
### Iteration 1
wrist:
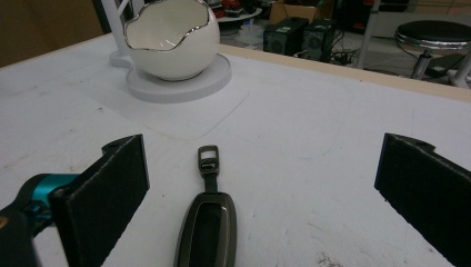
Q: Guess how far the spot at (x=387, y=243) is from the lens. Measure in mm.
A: about 169 millimeters
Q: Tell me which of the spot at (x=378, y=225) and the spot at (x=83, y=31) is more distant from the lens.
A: the spot at (x=83, y=31)

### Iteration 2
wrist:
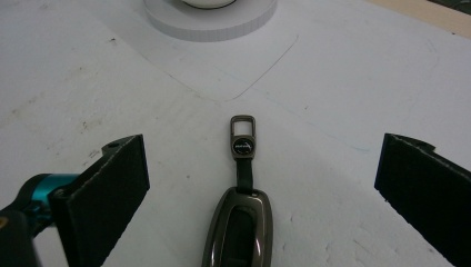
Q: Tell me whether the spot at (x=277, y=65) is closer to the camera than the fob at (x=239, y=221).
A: no

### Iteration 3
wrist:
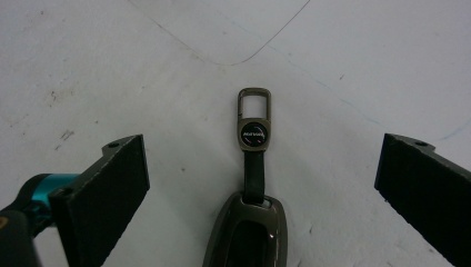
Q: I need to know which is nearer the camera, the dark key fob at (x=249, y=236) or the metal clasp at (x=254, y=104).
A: the dark key fob
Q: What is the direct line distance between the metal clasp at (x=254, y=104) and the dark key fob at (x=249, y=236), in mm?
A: about 79 millimeters

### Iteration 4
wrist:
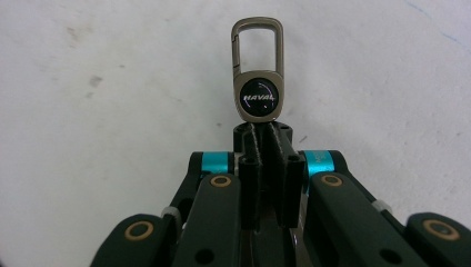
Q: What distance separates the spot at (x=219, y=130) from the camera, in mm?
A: about 131 millimeters
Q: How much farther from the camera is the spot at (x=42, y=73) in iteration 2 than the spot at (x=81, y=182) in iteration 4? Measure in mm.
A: 92 millimeters
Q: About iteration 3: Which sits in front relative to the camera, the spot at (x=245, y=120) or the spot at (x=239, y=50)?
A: the spot at (x=245, y=120)

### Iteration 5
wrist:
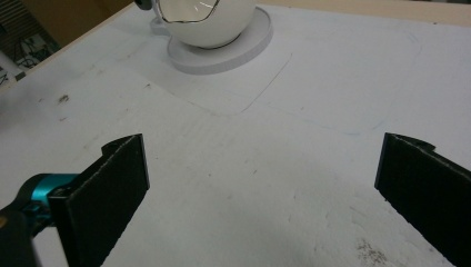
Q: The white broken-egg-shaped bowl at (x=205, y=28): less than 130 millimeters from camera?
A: no
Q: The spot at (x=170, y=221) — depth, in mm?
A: about 213 millimeters
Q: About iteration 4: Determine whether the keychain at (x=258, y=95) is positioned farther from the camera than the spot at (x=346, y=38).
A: no
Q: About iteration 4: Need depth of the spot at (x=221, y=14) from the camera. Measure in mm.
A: about 124 millimeters
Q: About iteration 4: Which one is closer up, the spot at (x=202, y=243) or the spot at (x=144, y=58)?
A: the spot at (x=202, y=243)
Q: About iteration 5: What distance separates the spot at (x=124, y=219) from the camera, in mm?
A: about 76 millimeters
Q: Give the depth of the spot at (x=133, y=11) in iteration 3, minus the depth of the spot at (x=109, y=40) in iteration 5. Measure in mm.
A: -311 millimeters
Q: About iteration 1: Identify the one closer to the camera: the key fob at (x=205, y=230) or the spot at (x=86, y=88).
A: the key fob at (x=205, y=230)
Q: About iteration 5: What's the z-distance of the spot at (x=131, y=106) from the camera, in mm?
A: about 332 millimeters
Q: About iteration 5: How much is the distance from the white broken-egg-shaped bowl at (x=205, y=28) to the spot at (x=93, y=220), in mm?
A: about 276 millimeters
